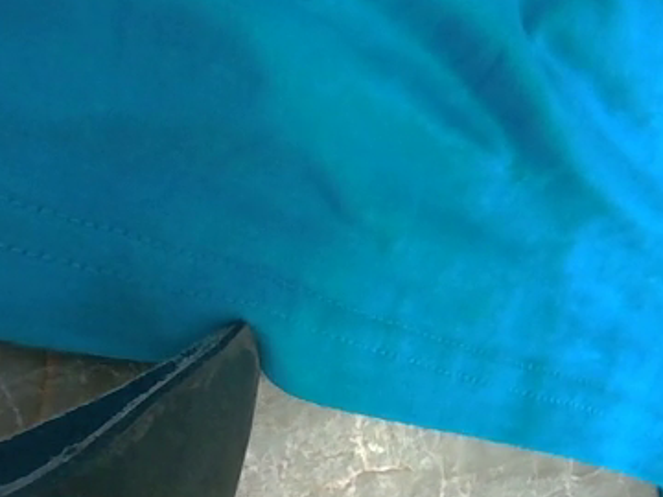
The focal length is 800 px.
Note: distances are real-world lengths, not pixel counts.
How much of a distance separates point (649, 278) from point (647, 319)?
0.044 ft

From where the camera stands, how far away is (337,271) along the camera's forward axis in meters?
0.162

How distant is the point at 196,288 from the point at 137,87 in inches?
1.39

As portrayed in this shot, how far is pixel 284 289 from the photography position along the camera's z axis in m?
0.156

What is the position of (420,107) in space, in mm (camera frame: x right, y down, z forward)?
(19, -29, 162)

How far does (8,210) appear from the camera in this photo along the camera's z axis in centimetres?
13.1

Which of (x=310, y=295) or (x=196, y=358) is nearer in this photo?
(x=196, y=358)

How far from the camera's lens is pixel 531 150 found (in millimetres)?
173

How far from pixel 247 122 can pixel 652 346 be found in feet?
0.431

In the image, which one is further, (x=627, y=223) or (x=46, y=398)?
(x=627, y=223)

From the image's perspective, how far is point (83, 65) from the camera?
0.133m

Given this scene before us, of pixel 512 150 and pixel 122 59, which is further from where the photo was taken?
pixel 512 150

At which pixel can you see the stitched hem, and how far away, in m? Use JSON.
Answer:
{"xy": [477, 356], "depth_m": 0.186}

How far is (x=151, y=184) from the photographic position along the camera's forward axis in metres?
0.140

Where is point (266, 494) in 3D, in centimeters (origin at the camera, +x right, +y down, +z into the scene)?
(-1.2, 5.0, 16.7)

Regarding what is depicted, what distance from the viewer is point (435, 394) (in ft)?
0.598

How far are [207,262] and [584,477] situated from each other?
134 mm

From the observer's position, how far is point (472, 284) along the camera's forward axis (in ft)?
0.592
